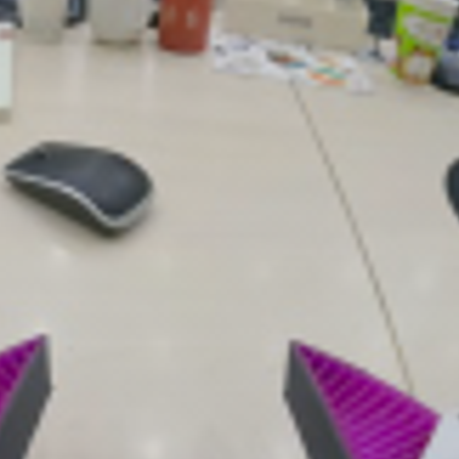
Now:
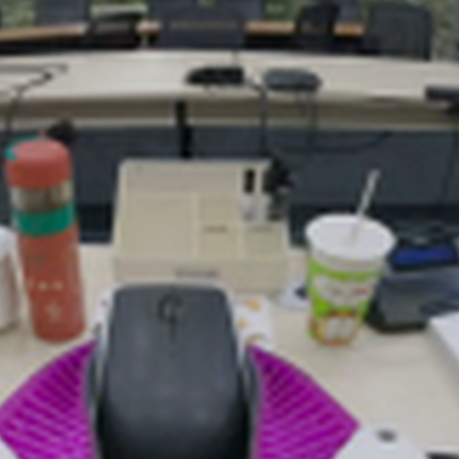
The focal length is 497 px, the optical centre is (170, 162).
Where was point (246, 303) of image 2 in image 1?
[334, 54]
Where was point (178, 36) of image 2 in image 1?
out of view
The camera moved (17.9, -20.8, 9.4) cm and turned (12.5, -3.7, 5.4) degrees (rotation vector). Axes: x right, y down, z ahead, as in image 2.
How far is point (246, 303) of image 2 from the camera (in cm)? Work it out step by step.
Same point in image 1: (334, 54)
Lens distortion: too large to triangulate
Estimated depth: about 59.9 cm
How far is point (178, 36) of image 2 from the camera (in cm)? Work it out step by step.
Same point in image 1: out of view, so can't triangulate
Estimated depth: about 271.9 cm
